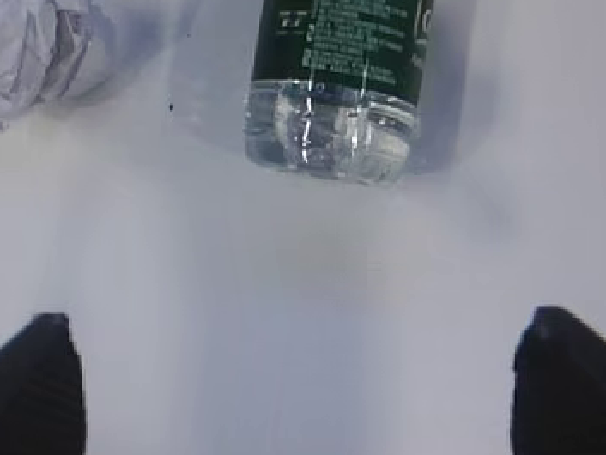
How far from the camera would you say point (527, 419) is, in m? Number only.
0.115

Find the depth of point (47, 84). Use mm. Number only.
308

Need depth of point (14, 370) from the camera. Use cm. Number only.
9.9

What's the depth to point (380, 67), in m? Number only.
0.270

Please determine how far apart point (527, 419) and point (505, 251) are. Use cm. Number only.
20.9

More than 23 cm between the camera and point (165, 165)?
yes

